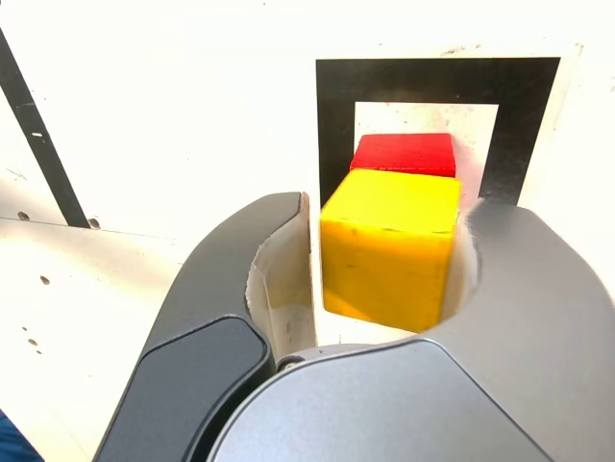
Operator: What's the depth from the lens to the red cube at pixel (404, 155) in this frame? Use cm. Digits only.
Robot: 15.4
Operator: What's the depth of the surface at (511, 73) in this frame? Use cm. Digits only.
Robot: 15.1
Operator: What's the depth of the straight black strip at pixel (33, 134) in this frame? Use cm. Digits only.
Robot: 23.3
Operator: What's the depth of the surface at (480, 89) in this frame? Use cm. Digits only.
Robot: 15.7
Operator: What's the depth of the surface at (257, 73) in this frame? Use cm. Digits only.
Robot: 17.7
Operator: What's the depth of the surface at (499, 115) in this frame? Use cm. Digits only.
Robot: 16.1
